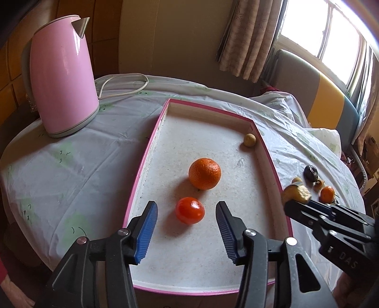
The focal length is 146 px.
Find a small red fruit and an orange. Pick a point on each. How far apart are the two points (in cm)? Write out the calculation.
Small red fruit: at (190, 210), depth ≈ 13.9 cm
Orange: at (205, 173), depth ≈ 16.1 cm
Gap in the image plane ≈ 3.9 cm
Depth gap = 16.1 - 13.9 = 2.2 cm
Distance = √(gap in the image plane² + depth gap²) = √(3.9² + 2.2²) = 4.5 cm
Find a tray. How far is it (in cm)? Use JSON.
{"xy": [151, 140], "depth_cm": 19.2}
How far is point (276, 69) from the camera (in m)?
0.744
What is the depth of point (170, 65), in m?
1.110
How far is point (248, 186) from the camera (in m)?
0.203
